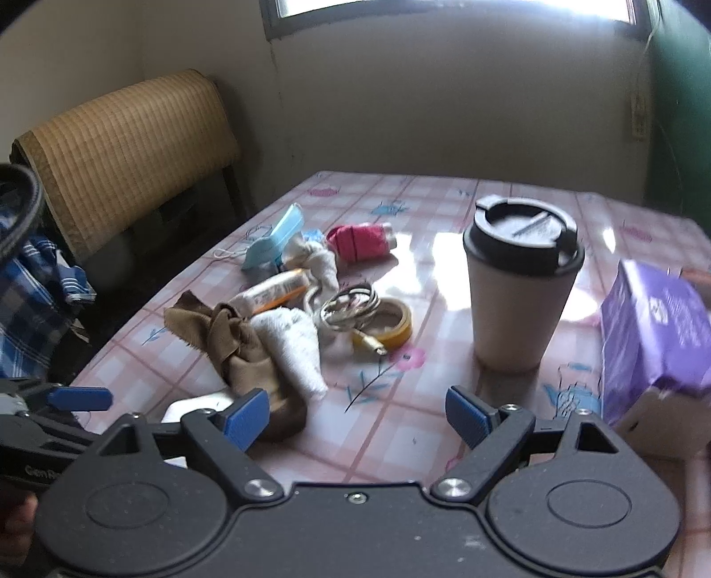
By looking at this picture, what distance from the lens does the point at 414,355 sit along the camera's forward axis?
0.289 m

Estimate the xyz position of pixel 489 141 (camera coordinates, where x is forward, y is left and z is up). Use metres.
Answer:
(0.991, -0.465, 0.607)

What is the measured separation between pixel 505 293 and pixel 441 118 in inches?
41.72

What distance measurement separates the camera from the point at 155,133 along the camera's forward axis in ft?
2.623

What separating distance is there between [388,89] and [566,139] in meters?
0.657

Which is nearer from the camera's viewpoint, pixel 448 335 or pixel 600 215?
pixel 448 335

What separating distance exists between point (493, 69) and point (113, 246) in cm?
141.3

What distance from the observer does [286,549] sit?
4.2 centimetres

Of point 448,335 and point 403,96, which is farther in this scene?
point 403,96

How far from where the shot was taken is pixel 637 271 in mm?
210

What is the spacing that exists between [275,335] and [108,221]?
2.823 feet

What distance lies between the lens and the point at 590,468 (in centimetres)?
5.3

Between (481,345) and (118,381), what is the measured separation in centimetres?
37.0

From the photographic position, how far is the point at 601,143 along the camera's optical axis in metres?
0.825

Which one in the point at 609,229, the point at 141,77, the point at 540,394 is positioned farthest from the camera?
the point at 141,77

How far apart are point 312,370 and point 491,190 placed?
1.634 feet

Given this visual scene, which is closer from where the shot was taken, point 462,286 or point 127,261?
point 462,286

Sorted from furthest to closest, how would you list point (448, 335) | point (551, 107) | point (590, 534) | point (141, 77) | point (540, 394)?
1. point (141, 77)
2. point (551, 107)
3. point (448, 335)
4. point (540, 394)
5. point (590, 534)

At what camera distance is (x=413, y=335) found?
12.10 inches

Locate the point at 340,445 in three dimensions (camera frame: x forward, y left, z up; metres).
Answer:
(0.227, 0.013, -0.096)

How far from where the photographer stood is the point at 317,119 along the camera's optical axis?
1.121 metres

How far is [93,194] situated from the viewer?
0.670 meters

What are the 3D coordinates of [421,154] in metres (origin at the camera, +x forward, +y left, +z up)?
(1.104, -0.231, 0.584)
